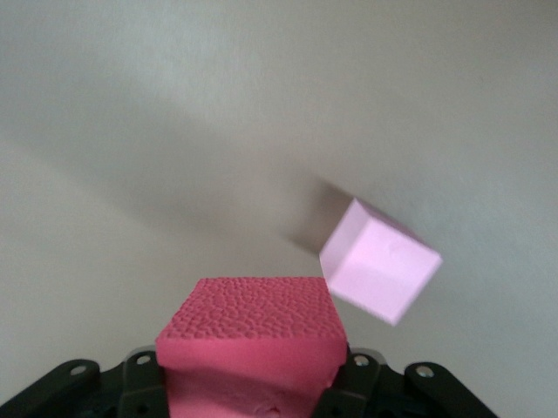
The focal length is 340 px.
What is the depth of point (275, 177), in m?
0.286
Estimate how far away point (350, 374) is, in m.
0.106
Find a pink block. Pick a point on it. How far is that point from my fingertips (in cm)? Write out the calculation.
Where the fingertips would meet: at (260, 340), depth: about 16.4 cm
Pink block: at (377, 266), depth: about 24.2 cm
Forward = object depth - fingertip depth = 24.2 - 16.4 = 7.8 cm
Right of the fingertips: about 7.9 cm
Down from the fingertips: about -2.4 cm
Total distance = sqrt(forward^2 + right^2 + down^2) = sqrt(7.8^2 + 7.9^2 + (-2.4)^2) = 11.4 cm
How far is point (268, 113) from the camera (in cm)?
27.3
